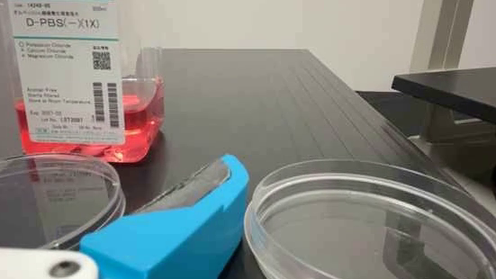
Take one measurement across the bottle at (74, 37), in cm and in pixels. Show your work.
Physical span ≈ 6.8 cm
Endpoints: (6, 49), (141, 27)
Span in pixels = √((141 − 6)² + (49 − 27)²) = 137 px
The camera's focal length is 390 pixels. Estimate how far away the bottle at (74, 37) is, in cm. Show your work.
Distance = focal length × physical span / span in pixels = 390 × 6.8 / 137 = 19.4 cm
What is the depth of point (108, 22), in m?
0.190
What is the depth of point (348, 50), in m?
0.813
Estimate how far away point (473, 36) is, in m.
0.823
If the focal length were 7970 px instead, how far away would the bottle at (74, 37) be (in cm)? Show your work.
Distance = focal length × physical span / span in pixels = 7970 × 6.8 / 137 = 395.6 cm
